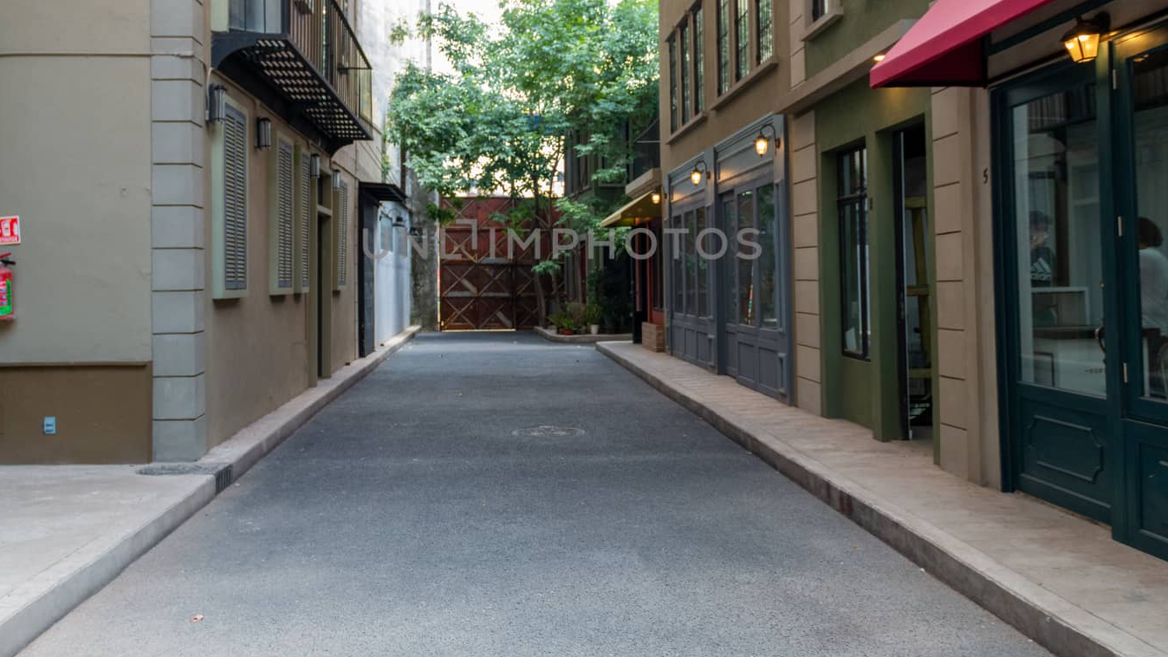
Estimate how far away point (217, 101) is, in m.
9.38
